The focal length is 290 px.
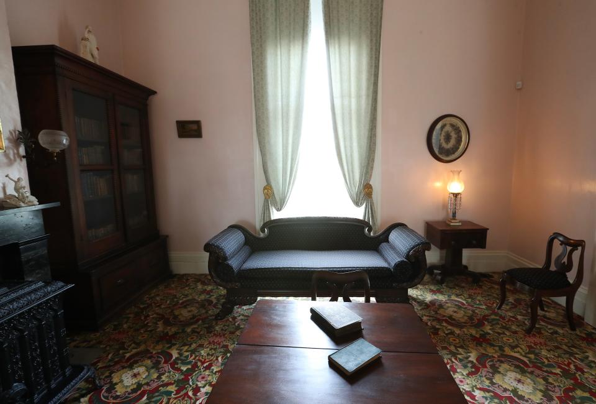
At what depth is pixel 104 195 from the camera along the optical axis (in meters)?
2.74

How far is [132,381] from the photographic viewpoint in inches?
73.9

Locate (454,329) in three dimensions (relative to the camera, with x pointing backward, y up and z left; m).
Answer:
(-2.39, -1.06, -1.31)

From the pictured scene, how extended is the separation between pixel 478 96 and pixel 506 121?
0.47m

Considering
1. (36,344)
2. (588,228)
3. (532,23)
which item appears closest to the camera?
(36,344)

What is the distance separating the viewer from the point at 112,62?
130 inches

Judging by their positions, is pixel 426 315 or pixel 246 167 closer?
pixel 426 315

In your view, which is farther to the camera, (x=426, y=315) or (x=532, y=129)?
(x=532, y=129)

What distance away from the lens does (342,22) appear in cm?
324

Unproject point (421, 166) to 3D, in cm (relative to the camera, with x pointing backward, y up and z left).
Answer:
(-348, 43, -150)

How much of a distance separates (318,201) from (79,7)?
321cm

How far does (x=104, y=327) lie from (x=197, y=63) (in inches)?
116

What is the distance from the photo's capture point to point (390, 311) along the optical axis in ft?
5.43

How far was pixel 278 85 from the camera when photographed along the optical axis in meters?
3.35

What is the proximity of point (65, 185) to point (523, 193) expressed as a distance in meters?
4.63

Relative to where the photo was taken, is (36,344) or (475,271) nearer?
(36,344)

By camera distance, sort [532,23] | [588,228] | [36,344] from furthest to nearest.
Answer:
[532,23], [588,228], [36,344]

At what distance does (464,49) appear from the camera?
3322 millimetres

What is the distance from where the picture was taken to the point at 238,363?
4.06ft

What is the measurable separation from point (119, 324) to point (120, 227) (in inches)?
37.1

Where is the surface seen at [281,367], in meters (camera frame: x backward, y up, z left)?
(-1.22, -0.70, 0.07)

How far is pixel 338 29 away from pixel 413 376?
11.1 feet

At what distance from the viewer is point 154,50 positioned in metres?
3.44
